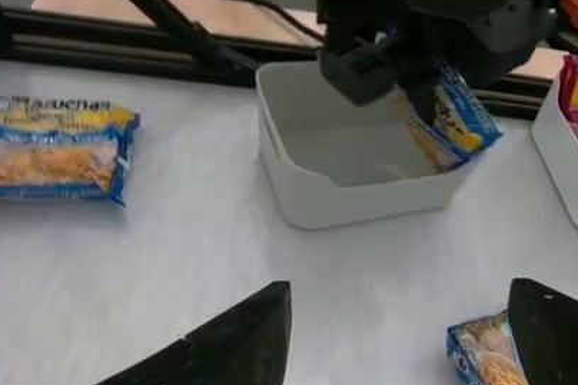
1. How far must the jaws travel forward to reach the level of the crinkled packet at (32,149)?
257 mm
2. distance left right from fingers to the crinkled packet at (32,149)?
left 262 mm
